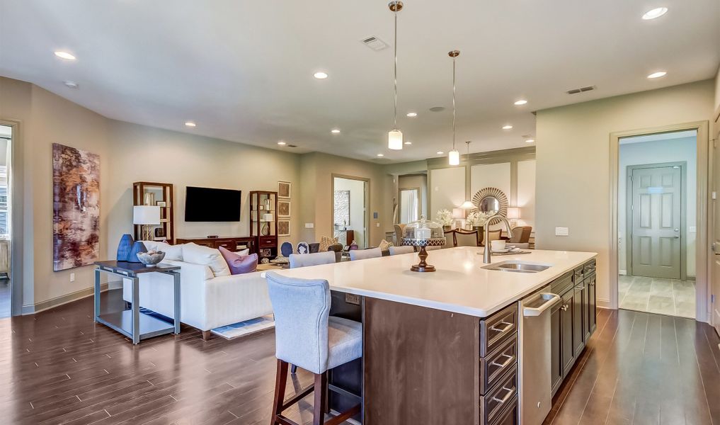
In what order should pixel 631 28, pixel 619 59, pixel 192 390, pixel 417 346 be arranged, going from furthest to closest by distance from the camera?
pixel 619 59, pixel 631 28, pixel 192 390, pixel 417 346

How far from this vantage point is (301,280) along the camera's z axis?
5.76ft

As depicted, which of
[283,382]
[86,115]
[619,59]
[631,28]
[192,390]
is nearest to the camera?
[283,382]

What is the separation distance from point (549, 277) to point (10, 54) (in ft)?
17.5

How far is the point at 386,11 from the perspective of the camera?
9.12 ft

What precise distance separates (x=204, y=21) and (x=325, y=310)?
8.67 feet

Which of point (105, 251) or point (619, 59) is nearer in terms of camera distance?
point (619, 59)

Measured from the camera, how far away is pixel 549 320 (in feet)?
6.93

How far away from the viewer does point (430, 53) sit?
3.50m

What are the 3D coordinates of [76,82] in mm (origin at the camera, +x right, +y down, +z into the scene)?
(-3474, -1594, 4328)

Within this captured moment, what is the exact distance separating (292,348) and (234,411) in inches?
31.8

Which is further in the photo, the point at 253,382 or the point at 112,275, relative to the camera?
the point at 112,275

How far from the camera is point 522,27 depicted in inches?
118

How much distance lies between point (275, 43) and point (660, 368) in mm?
4351

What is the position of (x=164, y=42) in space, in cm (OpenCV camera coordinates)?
(-181, -157, 327)

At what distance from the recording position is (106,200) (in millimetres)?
5973

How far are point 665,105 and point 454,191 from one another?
5395 millimetres

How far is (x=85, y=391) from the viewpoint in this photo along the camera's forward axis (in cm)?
250

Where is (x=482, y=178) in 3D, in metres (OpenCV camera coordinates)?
(3.17, -0.89, 9.12)

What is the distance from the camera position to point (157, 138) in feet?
21.6

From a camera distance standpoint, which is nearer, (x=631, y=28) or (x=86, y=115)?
(x=631, y=28)

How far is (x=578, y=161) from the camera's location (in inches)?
196

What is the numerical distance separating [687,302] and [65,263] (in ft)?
29.0
